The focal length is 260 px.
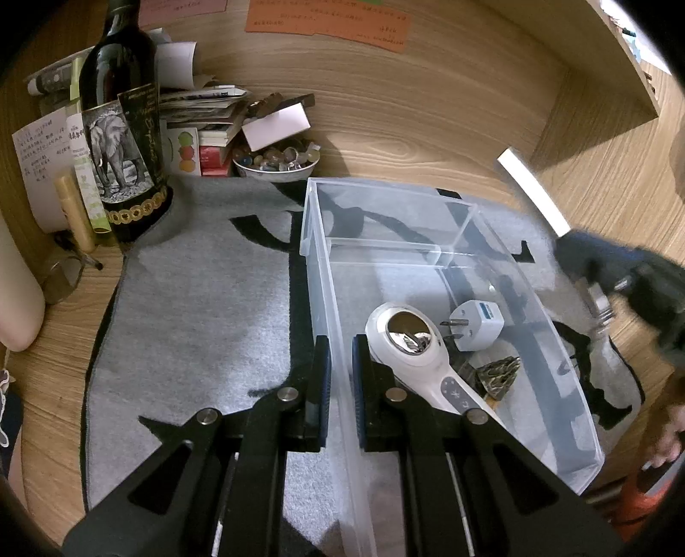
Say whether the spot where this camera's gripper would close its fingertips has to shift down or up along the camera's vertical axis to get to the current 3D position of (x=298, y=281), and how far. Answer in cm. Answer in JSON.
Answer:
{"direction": "up", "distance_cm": 3.1}

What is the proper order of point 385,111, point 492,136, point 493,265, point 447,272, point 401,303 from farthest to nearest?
point 492,136
point 385,111
point 447,272
point 493,265
point 401,303

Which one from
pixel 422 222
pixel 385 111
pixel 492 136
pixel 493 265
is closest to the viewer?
pixel 493 265

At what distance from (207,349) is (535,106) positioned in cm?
58.6

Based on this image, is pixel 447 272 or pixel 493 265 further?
pixel 447 272

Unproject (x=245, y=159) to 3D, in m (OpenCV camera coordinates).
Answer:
(-0.110, -0.133, 0.260)

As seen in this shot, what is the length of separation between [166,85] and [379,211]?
0.251m

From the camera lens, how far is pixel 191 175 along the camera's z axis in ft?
0.761

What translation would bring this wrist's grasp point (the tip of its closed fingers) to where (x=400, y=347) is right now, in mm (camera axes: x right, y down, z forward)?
(35, 7, 21)

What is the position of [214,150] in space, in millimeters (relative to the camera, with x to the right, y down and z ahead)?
(-131, -130, 223)

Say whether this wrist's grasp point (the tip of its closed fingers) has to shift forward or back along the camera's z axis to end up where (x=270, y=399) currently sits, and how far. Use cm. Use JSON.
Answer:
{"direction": "back", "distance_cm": 5.7}

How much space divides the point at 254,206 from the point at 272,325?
0.139 metres

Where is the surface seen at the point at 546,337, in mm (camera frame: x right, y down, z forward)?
(144, 42, 141)

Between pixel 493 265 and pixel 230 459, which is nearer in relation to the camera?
pixel 230 459

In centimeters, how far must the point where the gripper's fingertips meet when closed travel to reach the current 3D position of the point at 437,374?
6.9

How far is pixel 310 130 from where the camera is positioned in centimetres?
32.6

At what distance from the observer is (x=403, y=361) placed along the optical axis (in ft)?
0.485

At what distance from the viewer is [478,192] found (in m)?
0.441

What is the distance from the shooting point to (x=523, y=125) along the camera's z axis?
334mm

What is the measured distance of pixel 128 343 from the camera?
14.3 centimetres

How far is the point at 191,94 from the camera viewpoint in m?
0.177

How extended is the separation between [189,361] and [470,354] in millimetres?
216

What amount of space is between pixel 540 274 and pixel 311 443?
15.42 inches

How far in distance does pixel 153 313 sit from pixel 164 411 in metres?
0.079

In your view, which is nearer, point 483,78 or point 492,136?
point 483,78

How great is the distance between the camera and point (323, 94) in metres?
0.290

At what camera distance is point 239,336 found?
0.172 m
